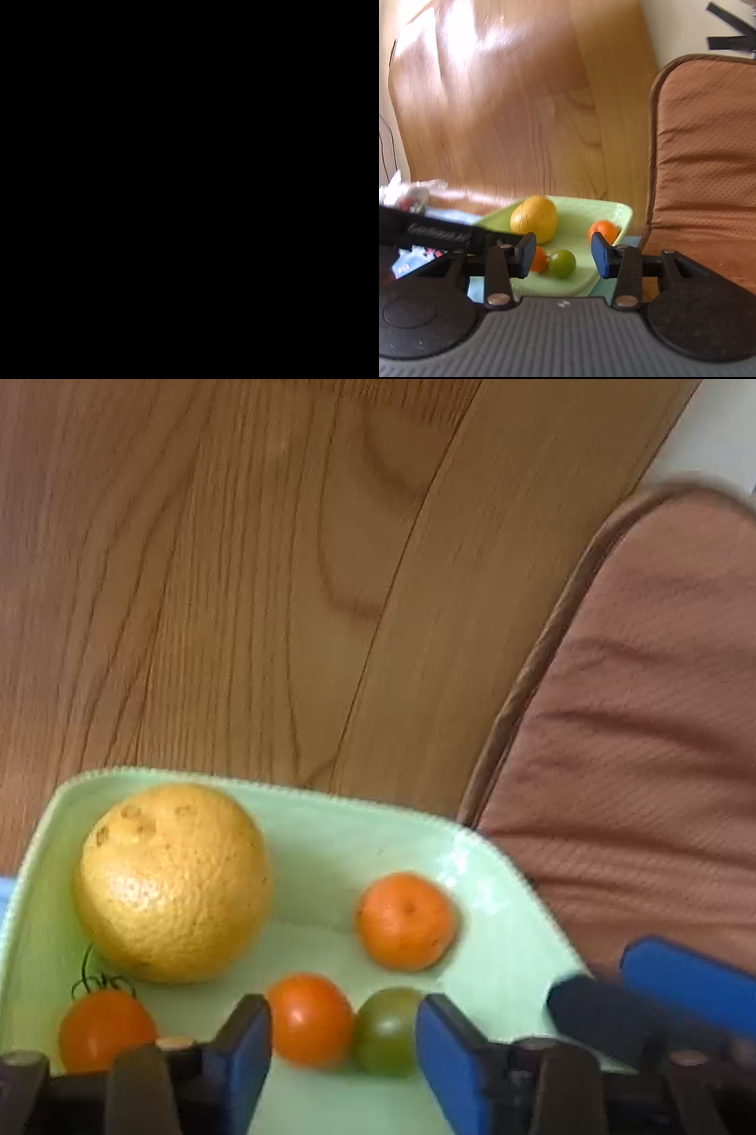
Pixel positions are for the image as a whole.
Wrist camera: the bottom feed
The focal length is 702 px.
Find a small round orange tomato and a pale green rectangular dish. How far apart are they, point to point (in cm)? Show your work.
Small round orange tomato: pixel (307, 1019), depth ≈ 20.8 cm
Pale green rectangular dish: pixel (488, 862), depth ≈ 27.5 cm
Offset in the image plane ≈ 8.2 cm
Depth offset = 27.5 − 20.8 = 6.7 cm
Total distance = √(offset in the image plane² + depth offset²) = √(8.2² + 6.7²) = 10.6 cm
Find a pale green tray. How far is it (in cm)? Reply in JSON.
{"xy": [28, 899], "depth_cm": 17.5}
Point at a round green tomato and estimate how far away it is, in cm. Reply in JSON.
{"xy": [388, 1031], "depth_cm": 21.1}
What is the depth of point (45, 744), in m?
0.272
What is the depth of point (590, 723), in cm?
31.5
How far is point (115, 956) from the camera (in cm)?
20.5
